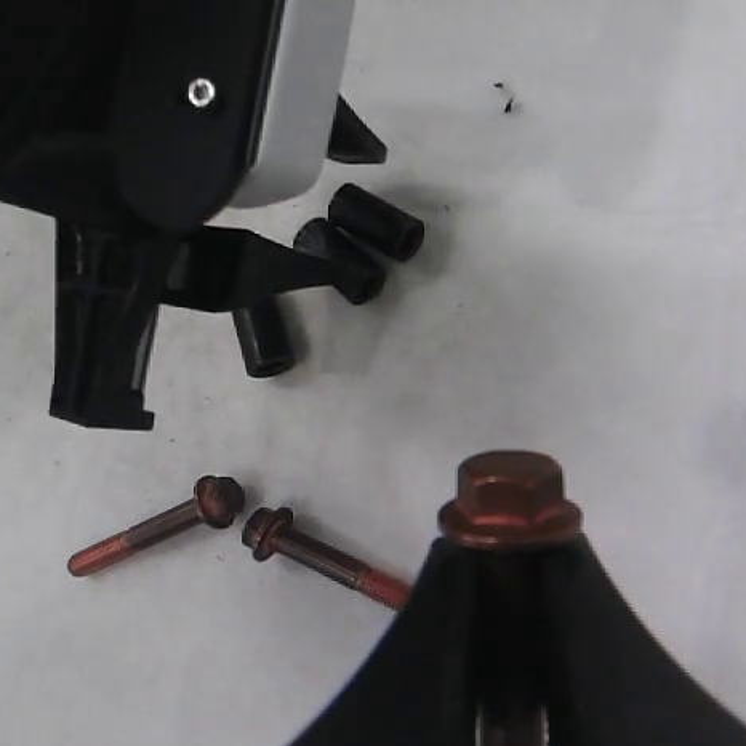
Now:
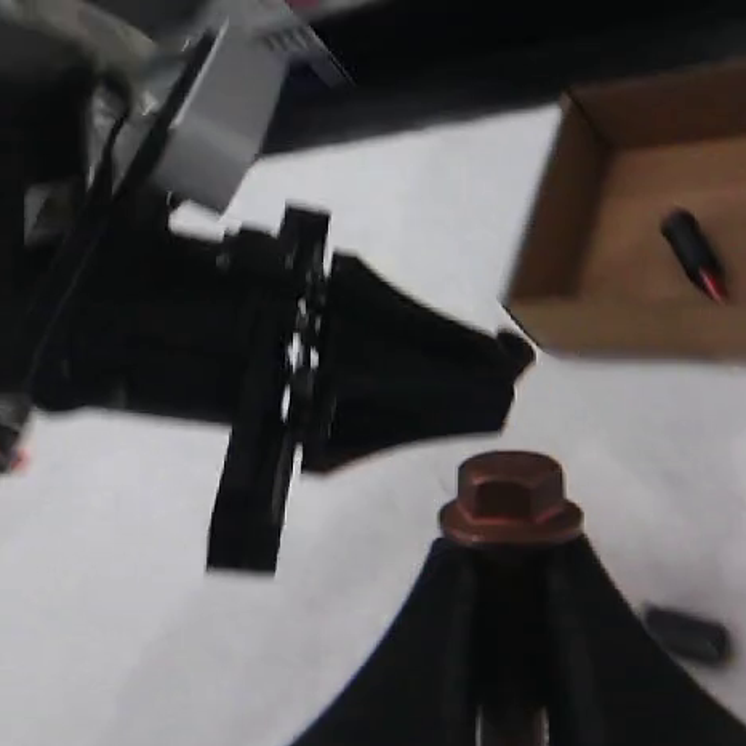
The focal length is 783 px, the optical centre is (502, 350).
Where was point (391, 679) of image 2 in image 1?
on the gripper
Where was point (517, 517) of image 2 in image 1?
moved
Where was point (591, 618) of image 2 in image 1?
on the gripper
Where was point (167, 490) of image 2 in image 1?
out of view
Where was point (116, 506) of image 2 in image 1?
out of view
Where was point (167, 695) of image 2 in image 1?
out of view
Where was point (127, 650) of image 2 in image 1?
out of view
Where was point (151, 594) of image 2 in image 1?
out of view
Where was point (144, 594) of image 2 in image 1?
out of view
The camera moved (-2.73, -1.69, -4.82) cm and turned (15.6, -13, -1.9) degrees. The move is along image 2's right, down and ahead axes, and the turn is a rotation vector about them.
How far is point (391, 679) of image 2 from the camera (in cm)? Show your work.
Match in image 1: it moves with the camera, so can't triangulate
Depth ≈ 7.9 cm
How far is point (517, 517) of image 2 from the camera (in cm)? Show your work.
Match in image 1: it moved, so can't triangulate
Depth ≈ 10.2 cm
